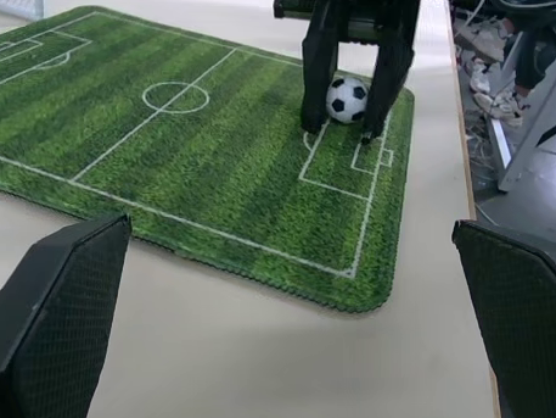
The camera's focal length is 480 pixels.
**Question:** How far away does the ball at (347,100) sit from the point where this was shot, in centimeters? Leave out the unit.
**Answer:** 25.4

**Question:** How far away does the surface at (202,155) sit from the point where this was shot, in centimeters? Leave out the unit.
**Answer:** 21.0

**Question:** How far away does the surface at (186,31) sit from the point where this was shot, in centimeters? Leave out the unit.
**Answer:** 33.8

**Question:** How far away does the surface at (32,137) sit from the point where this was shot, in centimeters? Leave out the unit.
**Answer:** 19.8

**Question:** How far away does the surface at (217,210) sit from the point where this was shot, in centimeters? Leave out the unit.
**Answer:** 18.1

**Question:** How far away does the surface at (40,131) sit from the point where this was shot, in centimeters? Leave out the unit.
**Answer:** 20.3

